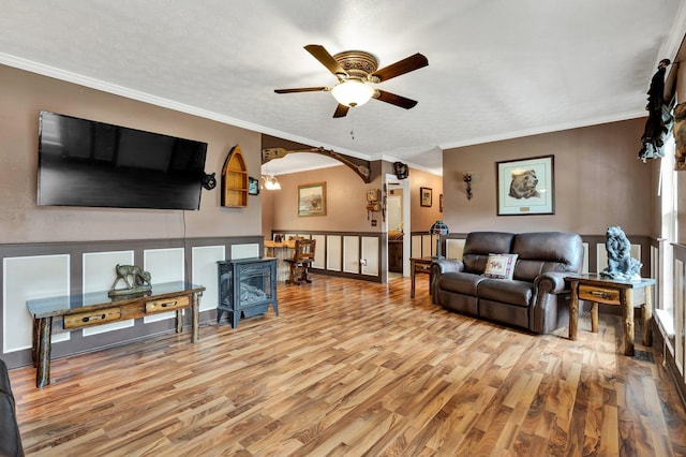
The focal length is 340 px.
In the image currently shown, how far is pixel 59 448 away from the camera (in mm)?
1723

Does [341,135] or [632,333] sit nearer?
[632,333]

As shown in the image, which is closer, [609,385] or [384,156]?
[609,385]

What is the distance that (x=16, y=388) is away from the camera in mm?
2365

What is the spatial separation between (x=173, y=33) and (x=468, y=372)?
10.7 ft

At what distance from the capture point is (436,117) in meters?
4.09

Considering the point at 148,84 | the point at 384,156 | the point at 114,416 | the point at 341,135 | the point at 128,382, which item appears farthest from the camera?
the point at 384,156

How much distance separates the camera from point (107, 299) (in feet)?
9.12

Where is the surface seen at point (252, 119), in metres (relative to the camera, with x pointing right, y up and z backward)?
(-1.11, 1.34, -4.14)

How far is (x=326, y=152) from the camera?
553 centimetres

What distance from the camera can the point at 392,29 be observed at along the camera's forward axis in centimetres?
226

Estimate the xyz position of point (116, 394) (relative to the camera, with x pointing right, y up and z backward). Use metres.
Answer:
(-1.53, -1.12, -2.28)

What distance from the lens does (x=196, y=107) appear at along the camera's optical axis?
3732 millimetres

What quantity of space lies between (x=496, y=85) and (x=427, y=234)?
194 inches

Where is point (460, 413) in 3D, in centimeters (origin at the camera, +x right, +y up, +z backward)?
(71, -112, -204)

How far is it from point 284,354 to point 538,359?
2.16m

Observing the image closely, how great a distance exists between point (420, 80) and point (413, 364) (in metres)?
2.46

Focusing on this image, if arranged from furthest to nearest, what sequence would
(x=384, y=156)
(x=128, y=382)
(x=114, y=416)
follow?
(x=384, y=156) → (x=128, y=382) → (x=114, y=416)

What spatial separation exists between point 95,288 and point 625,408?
4186 millimetres

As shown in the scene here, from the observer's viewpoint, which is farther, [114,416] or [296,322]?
[296,322]

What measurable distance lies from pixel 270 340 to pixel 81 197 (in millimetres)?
2117

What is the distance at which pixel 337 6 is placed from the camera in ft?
6.65

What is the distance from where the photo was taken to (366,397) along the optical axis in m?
2.23
